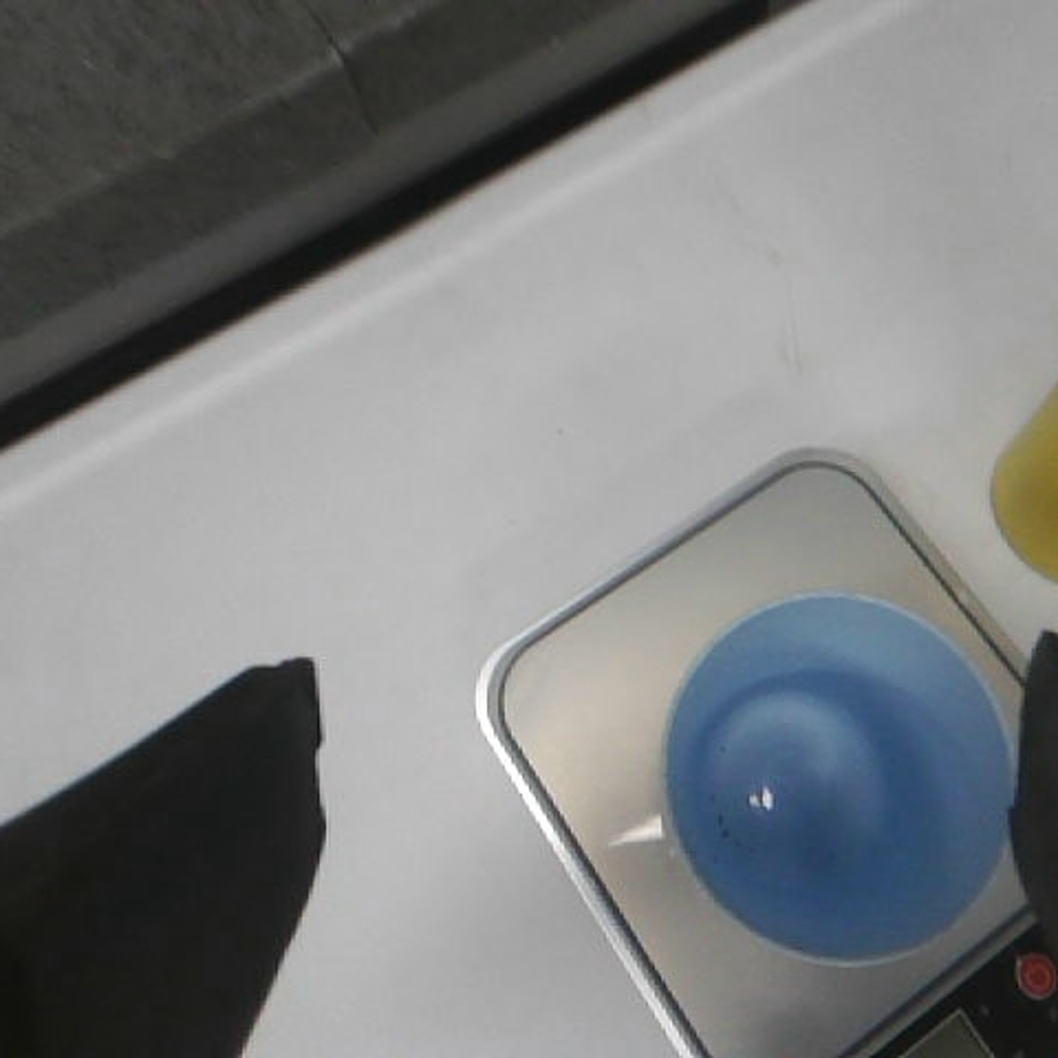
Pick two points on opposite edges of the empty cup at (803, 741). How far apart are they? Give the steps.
True size ≈ 7.3 cm
Edges: (711, 649), (969, 906)
Size in pixels = √((969 - 711)² + (906 - 649)²) = 364 px
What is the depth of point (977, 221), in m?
0.407
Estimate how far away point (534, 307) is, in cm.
39.3
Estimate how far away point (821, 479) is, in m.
0.332
